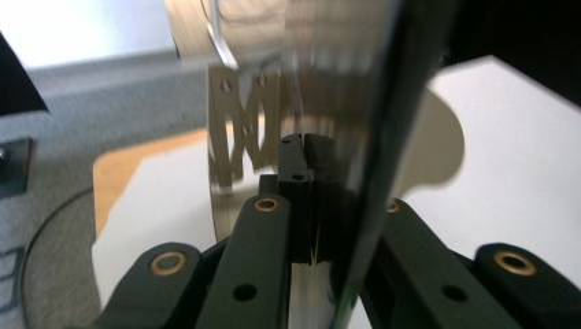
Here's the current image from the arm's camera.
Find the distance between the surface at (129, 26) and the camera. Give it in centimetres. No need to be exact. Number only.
145
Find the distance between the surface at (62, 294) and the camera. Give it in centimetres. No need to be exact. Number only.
88
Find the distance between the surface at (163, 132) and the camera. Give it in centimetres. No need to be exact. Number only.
133
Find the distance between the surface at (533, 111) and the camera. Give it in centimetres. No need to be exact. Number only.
52
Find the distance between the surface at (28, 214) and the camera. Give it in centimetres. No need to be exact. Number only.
103
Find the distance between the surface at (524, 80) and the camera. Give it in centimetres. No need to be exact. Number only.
59
